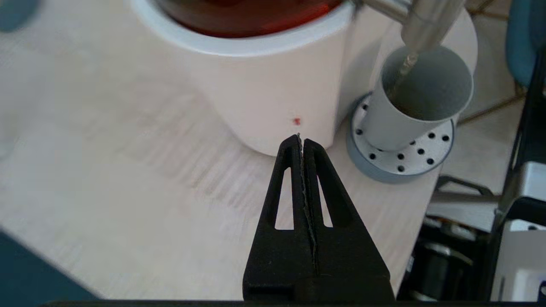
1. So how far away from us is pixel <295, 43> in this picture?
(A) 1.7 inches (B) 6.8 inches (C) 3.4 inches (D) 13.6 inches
B
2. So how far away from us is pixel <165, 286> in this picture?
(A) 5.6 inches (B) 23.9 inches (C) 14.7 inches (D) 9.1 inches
C
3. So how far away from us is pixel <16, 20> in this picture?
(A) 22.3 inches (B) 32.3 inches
A
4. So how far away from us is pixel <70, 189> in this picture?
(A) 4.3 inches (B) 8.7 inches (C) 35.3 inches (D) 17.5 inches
D
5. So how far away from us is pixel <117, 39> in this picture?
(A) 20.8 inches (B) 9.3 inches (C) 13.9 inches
A
